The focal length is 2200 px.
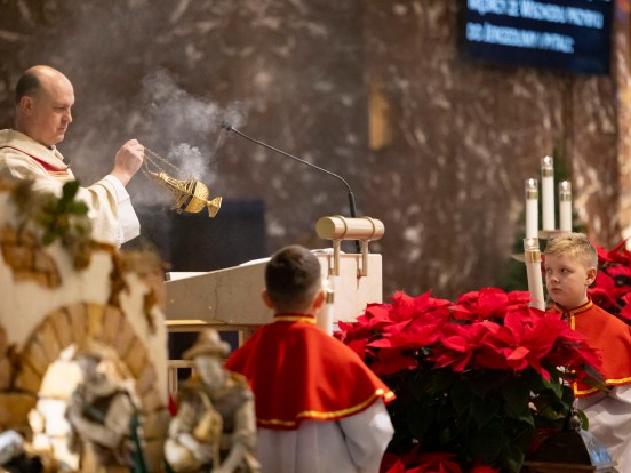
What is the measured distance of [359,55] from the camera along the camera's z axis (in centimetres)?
1354

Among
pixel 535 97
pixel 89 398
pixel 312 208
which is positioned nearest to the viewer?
pixel 89 398

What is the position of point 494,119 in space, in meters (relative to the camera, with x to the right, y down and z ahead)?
(1.22, -0.80, 15.03)

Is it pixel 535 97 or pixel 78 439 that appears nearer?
pixel 78 439

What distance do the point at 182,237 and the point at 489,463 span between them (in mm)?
5707

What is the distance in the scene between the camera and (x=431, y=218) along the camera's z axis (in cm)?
1433

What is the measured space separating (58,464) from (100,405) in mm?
206

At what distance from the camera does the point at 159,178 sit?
7709mm

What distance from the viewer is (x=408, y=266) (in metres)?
14.1

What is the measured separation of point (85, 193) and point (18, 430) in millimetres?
3069

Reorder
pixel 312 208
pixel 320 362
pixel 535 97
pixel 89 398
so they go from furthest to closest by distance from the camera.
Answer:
pixel 535 97 → pixel 312 208 → pixel 320 362 → pixel 89 398

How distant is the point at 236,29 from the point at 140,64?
98 centimetres

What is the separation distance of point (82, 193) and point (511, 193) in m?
8.08

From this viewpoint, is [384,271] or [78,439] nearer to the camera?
[78,439]

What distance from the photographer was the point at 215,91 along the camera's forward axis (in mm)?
12499

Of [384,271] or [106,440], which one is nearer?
[106,440]

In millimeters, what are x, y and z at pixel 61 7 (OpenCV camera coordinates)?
(-1325, -1194, 11461)

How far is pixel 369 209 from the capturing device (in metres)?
13.5

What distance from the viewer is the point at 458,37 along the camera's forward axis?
14646 millimetres

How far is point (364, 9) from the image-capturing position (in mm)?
13580

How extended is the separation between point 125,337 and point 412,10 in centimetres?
960

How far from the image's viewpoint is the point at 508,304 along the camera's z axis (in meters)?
7.03

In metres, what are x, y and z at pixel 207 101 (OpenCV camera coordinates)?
(-0.61, -0.76, 12.41)
